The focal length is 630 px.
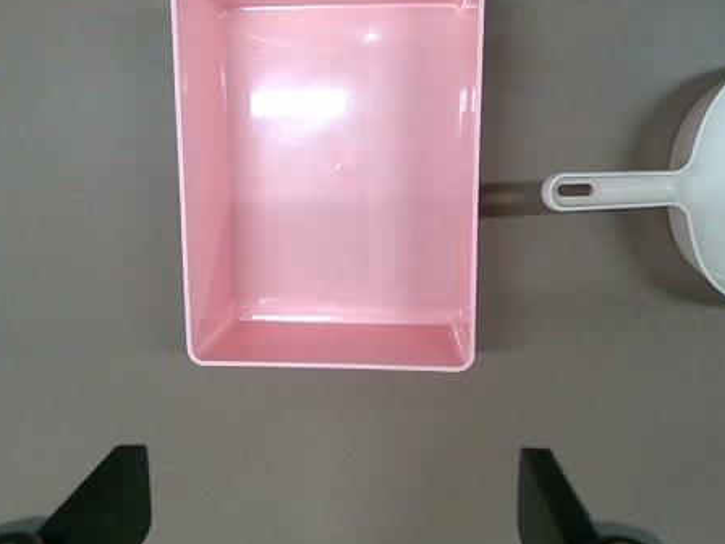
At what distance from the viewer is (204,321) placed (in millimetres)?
554

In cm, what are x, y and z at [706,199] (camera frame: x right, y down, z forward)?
(31.9, -6.7, 57.1)

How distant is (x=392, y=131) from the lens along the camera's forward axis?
0.581m

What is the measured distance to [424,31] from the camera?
561mm

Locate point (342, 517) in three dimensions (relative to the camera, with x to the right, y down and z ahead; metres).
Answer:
(-0.021, 0.254, 0.661)

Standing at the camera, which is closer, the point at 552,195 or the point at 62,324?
the point at 552,195

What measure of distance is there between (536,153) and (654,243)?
14.2cm

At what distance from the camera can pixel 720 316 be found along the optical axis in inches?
23.35

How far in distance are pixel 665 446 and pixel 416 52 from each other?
0.454 metres

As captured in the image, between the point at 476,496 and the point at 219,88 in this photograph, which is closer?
the point at 219,88

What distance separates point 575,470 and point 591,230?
0.796 feet

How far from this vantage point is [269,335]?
59.1cm

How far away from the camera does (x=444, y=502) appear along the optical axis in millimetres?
649

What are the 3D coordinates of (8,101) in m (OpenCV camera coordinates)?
(-0.343, -0.166, 0.603)

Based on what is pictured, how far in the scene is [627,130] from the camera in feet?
1.859

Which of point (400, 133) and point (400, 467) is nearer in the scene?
point (400, 133)

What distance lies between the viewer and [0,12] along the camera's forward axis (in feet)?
1.926

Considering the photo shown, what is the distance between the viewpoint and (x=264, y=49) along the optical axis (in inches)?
22.68

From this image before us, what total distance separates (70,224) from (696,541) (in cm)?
70.7

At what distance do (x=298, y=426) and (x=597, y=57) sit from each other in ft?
1.500

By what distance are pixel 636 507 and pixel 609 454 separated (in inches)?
2.57
